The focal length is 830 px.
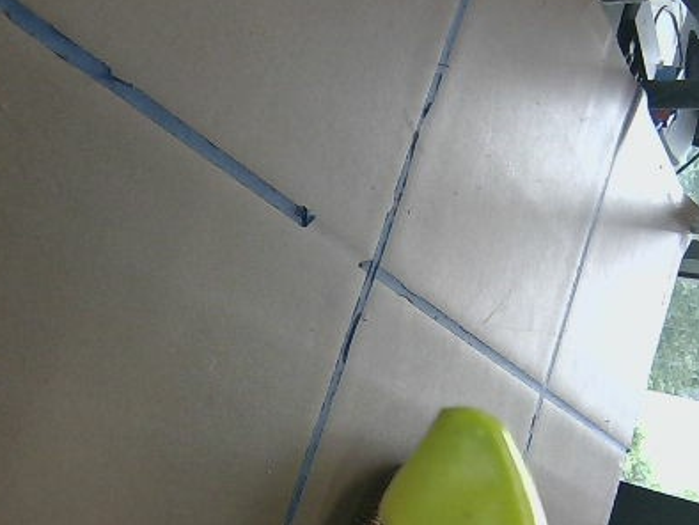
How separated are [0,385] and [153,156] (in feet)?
0.470

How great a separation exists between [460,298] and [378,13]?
27.4 cm

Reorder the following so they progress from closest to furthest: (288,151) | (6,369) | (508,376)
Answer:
1. (6,369)
2. (288,151)
3. (508,376)

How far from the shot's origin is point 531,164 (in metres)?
0.831

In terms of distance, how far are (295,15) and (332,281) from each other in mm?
182

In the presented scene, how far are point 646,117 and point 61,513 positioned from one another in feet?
2.998

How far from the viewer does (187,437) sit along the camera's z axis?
0.496m

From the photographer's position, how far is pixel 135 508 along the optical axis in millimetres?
470

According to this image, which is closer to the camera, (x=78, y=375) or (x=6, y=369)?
(x=6, y=369)

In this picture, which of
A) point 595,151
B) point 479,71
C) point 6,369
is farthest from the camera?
point 595,151

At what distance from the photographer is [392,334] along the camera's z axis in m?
0.667

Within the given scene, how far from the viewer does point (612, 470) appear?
3.969ft

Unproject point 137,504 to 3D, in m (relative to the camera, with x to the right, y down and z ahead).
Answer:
(-0.123, 0.141, 0.471)

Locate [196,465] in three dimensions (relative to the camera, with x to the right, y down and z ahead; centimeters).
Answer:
(-9.6, 12.6, 50.6)

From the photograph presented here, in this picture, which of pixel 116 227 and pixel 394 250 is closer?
pixel 116 227

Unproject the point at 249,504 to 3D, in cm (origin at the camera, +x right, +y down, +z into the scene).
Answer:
(-6.8, 16.5, 55.2)

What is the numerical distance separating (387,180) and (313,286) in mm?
112

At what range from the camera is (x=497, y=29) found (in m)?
0.737

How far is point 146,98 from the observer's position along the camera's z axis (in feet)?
1.449

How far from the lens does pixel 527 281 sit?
0.868 meters

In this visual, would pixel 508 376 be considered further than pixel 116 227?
Yes

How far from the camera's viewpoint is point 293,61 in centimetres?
53.1

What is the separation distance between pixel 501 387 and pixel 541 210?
191mm
